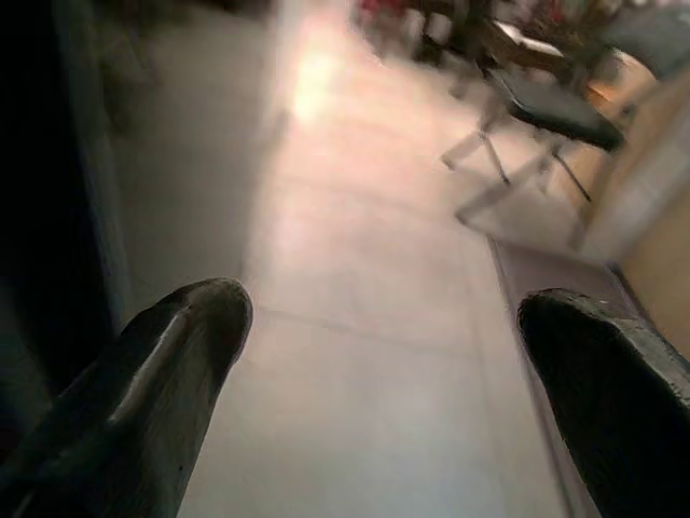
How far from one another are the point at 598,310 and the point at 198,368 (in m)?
0.076

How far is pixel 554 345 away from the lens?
0.290 ft

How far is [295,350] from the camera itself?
0.932 m

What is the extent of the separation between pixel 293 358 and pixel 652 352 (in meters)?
0.886

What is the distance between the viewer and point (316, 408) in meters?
0.863

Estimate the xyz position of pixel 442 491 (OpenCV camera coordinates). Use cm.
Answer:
(18.8, 44.3, 81.5)

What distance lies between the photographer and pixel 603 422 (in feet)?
0.241

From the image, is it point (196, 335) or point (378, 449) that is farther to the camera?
point (378, 449)

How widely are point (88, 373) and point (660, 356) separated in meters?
0.088

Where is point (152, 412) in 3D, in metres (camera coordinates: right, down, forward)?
(-0.027, 0.022, 0.062)

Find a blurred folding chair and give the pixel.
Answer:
(539, 108)

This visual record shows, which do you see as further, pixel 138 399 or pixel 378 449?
pixel 378 449

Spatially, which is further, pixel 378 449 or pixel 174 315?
pixel 378 449

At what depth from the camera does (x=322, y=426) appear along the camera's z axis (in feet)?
2.772

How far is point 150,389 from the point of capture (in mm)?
63

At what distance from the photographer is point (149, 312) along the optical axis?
77 mm

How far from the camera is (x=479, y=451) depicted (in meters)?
0.878

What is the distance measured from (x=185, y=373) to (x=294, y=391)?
2.769 ft
